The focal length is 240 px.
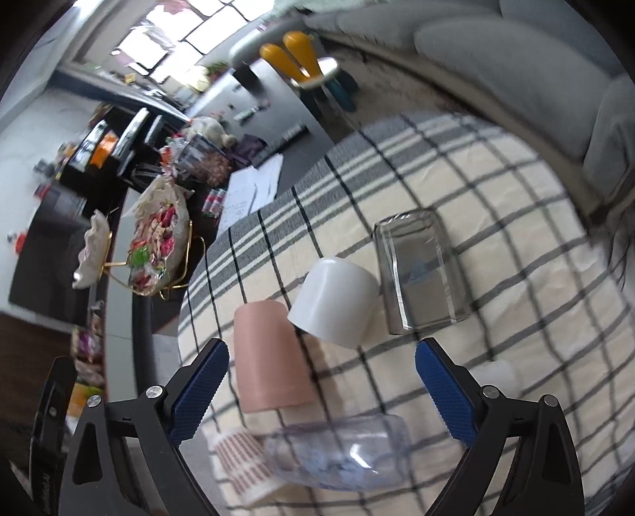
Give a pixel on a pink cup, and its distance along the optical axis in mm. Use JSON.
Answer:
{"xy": [270, 357], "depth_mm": 202}

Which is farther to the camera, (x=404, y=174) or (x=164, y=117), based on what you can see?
(x=164, y=117)

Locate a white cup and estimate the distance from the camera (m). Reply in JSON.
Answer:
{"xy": [333, 304], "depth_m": 0.186}

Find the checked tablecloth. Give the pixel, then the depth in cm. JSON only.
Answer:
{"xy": [496, 206], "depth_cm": 19.4}

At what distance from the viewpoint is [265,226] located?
0.330 meters

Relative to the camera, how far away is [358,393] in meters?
0.215

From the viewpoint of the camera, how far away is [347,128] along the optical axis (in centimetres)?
100.1

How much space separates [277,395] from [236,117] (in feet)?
2.997

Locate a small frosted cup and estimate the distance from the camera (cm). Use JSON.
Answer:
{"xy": [498, 375], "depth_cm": 13.3}

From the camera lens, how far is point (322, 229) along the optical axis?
0.931 feet

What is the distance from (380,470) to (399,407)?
74mm

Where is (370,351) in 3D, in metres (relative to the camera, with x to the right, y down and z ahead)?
(0.047, 0.075, 0.222)

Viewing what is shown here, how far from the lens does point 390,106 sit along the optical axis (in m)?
0.919

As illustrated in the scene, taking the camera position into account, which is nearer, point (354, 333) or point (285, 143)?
point (354, 333)

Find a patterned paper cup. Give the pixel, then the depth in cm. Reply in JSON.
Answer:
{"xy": [246, 464], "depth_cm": 18.7}

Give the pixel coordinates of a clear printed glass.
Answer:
(337,457)

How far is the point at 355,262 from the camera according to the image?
25.3 cm

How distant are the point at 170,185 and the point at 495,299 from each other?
2.200ft

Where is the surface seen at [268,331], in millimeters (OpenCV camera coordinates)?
(-49, 54, 217)

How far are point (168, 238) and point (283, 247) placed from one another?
0.369 metres

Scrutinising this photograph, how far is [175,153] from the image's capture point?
2.432 ft

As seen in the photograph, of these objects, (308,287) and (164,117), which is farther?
(164,117)

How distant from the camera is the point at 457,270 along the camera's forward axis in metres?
0.185
